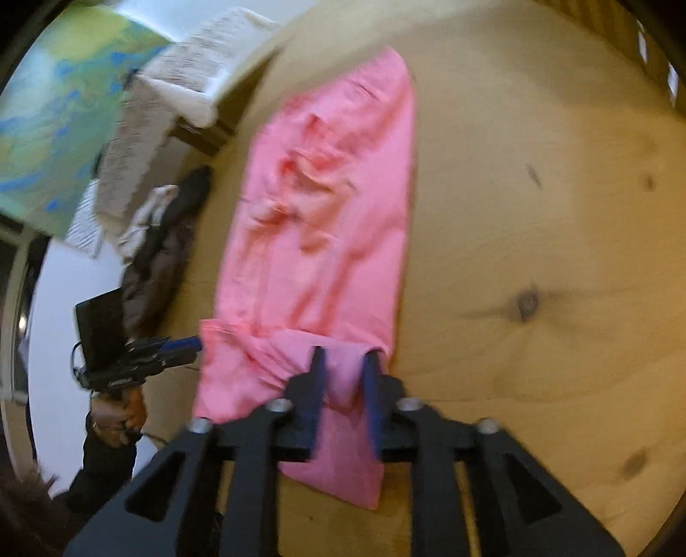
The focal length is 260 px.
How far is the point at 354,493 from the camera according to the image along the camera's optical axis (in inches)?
5.43

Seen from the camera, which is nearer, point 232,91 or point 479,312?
point 479,312

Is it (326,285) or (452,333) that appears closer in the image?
(452,333)

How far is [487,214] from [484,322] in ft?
0.236

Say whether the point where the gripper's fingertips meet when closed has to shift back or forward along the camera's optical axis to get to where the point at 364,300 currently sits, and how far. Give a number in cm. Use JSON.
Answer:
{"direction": "forward", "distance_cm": 5.1}

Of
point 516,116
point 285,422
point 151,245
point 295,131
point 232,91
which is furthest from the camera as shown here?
point 232,91

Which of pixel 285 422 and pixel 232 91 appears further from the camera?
pixel 232 91

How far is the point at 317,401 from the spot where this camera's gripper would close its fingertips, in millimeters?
46

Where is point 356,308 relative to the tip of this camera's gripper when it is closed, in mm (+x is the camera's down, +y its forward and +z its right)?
(-20, 52, 7)

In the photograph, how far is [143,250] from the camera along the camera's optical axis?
419 millimetres

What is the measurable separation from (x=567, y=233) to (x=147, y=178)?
1.320m

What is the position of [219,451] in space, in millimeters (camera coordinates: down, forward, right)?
(50, 61, -37)

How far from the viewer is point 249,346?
21.0 centimetres

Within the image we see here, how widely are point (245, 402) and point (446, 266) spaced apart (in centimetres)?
19.3

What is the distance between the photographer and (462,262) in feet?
0.515

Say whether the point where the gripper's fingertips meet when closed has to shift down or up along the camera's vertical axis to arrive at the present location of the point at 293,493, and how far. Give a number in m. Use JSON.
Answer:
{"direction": "down", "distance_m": 0.142}

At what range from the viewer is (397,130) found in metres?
0.209

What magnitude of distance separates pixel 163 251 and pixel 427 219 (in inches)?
17.45

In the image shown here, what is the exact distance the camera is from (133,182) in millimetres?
553

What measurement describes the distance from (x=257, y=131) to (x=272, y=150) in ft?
0.575

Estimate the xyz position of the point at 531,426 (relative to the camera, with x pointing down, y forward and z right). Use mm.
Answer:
(80, 104, 105)

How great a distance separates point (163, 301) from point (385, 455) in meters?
0.483

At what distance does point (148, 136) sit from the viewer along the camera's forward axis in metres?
0.422

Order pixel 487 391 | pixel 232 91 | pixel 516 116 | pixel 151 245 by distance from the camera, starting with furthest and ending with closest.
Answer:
1. pixel 232 91
2. pixel 151 245
3. pixel 516 116
4. pixel 487 391

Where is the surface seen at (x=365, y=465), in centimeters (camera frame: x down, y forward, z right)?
(11.5, 13.9, 1.3)

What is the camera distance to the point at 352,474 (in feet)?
0.464

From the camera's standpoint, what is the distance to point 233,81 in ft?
2.938
